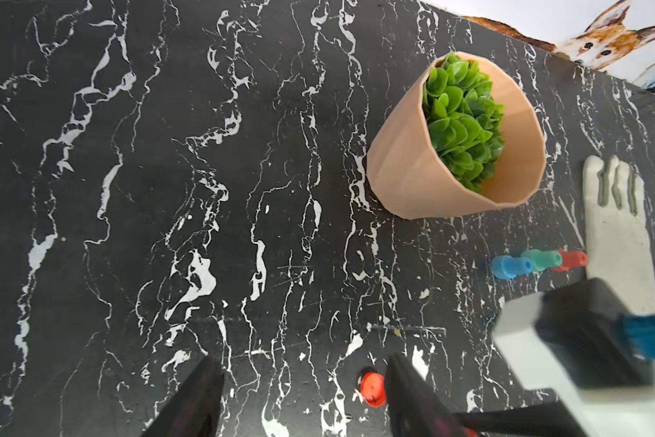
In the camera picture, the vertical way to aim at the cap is down.
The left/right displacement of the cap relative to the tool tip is 62 mm right.
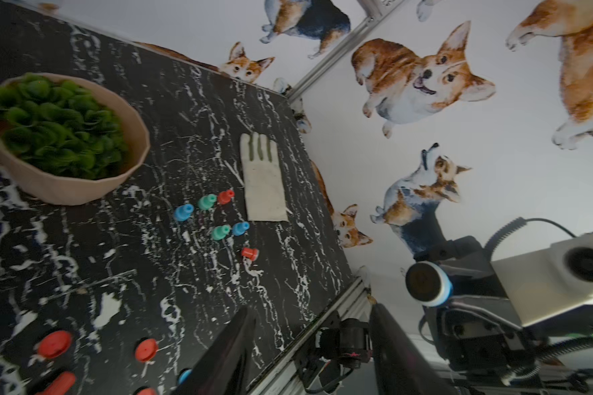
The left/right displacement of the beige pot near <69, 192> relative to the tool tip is 296 mm left.
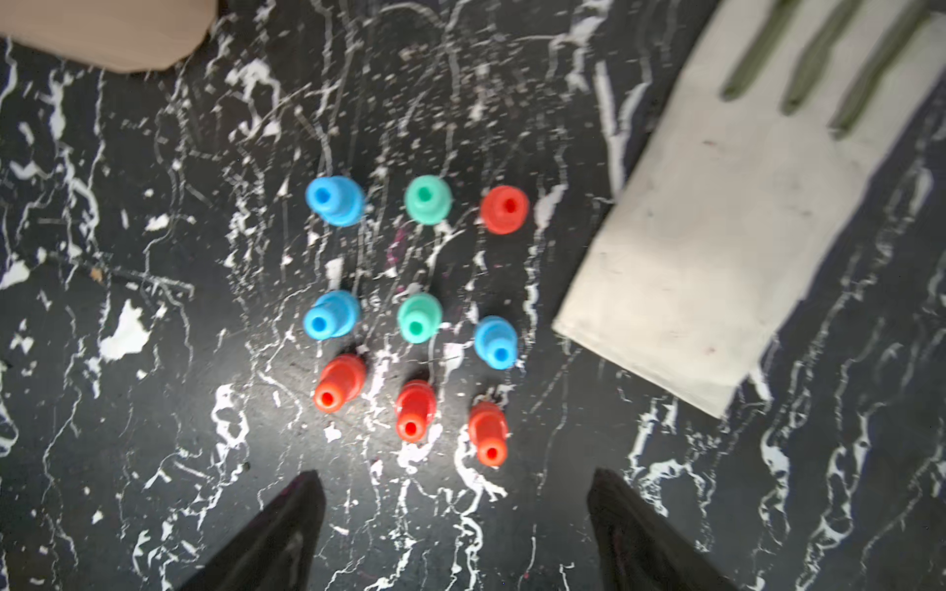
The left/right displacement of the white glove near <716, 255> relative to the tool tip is 161 mm right.
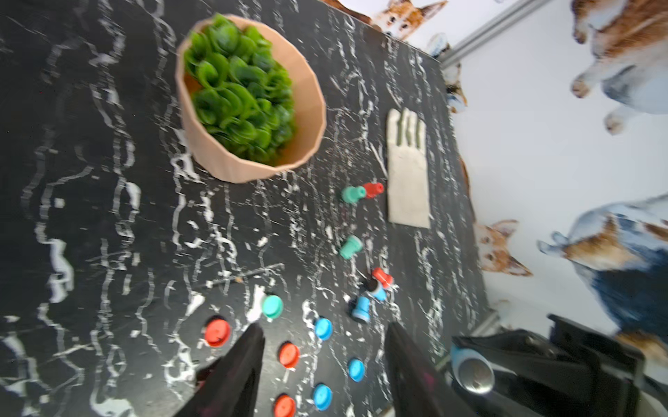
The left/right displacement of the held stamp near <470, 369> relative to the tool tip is 107 mm right.
